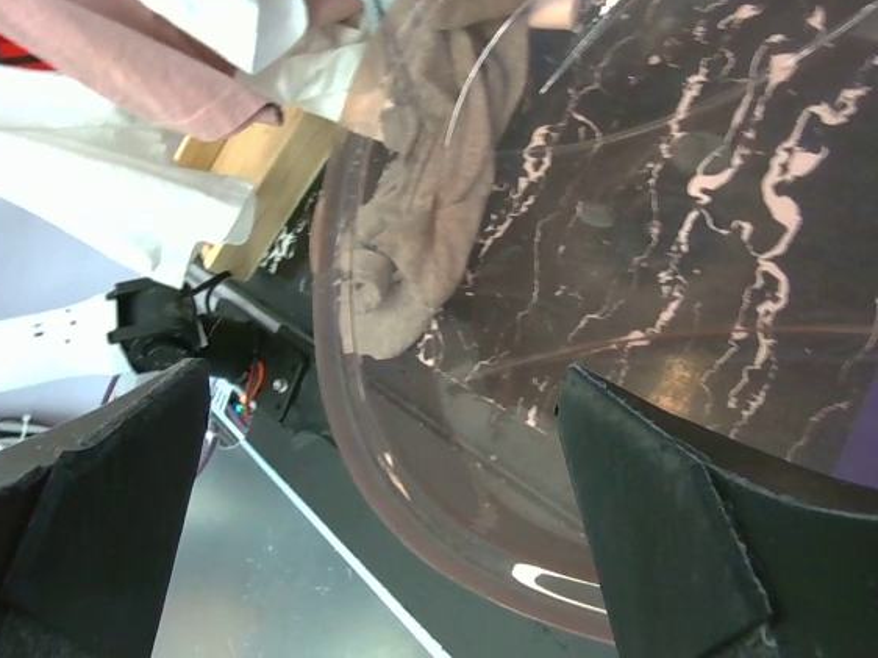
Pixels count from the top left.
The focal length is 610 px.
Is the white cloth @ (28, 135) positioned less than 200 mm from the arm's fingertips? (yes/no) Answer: no
